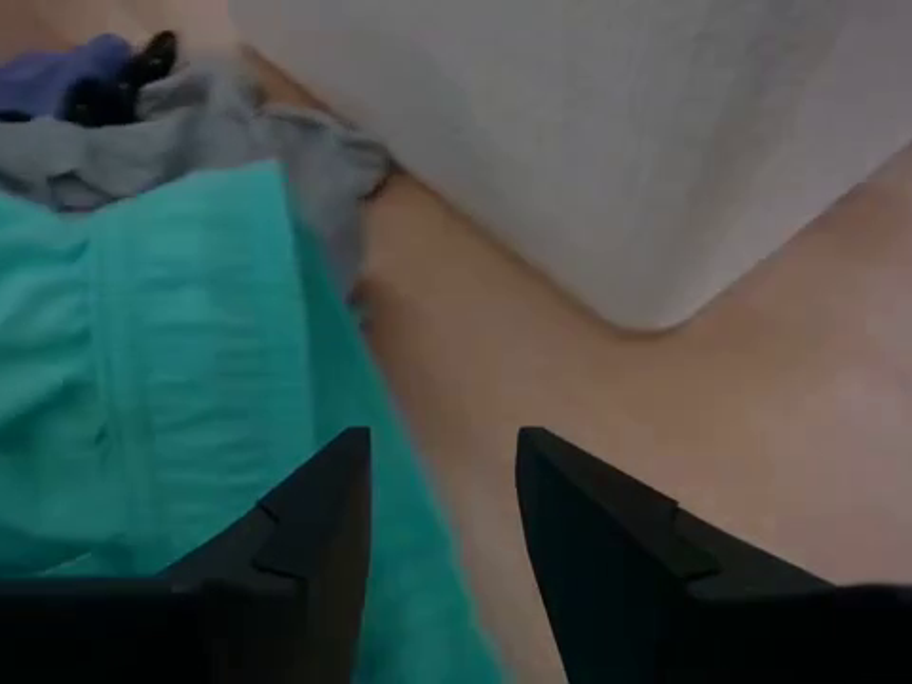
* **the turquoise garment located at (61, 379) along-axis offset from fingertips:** 3 centimetres
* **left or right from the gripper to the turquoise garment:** Left
